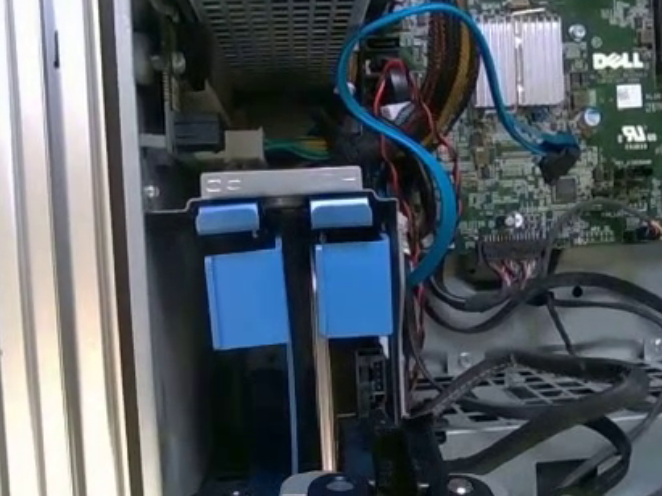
The distance from the camera to the point at 310,119 is 299 mm.
The distance from the camera to the point at 300,119 is 303 mm.
The distance from the camera to the point at 503,66 is 309 mm.
The distance from the camera to the point at 308,372 is 186 mm.
The distance from the camera to the point at 479,419 is 252 mm.
